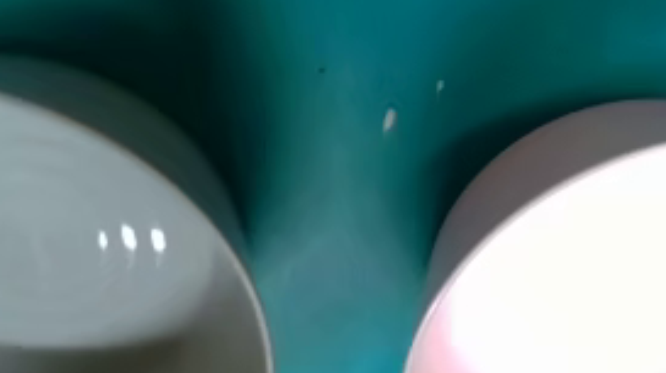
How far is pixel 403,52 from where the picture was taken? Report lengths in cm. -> 17.7
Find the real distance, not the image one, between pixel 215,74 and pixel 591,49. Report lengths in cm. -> 8.5
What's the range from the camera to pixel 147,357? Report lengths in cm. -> 20.8
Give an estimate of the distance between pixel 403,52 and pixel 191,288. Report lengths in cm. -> 7.7
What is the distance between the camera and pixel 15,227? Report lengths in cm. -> 19.4
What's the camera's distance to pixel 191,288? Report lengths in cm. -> 19.8
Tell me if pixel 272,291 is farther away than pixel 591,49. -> Yep.
